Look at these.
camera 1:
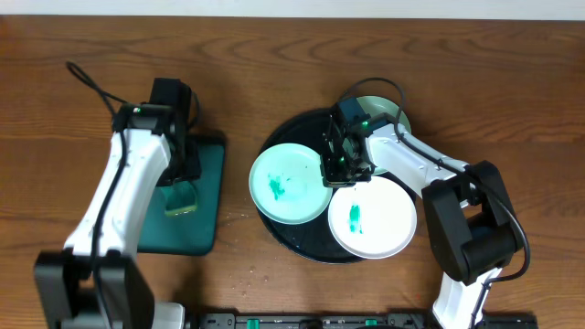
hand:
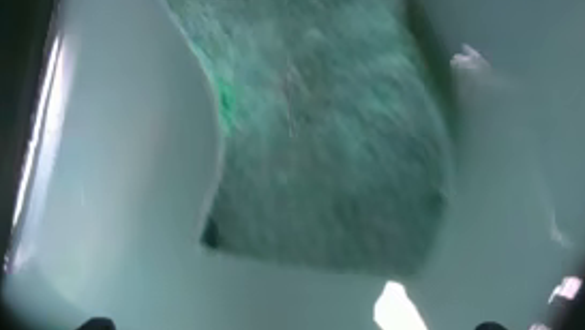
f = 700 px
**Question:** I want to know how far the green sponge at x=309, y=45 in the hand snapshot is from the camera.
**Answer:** 0.171 meters

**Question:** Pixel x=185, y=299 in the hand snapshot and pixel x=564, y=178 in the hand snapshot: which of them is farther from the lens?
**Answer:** pixel x=185, y=299 in the hand snapshot

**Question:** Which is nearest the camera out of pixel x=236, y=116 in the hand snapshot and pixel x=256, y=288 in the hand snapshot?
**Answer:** pixel x=236, y=116 in the hand snapshot

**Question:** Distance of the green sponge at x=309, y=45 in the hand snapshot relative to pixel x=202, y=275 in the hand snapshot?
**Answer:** 0.098 meters

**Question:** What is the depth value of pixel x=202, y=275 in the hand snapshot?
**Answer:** 0.236 meters

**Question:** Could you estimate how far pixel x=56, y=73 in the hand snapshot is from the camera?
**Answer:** 0.216 meters

